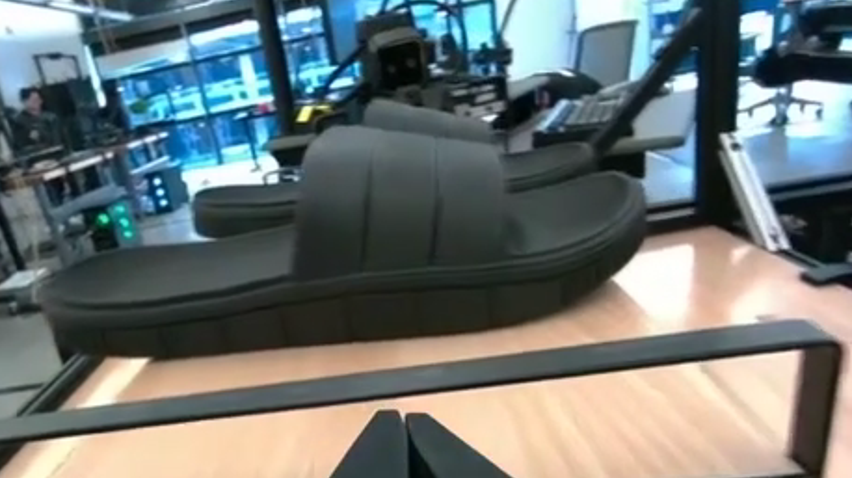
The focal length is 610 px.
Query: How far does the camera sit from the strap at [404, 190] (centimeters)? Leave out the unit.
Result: 19.0
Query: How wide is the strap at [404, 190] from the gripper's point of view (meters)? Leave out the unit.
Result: 0.064
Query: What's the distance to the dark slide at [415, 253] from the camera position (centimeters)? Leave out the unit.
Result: 18.9
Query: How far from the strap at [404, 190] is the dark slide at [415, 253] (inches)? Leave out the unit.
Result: 0.8
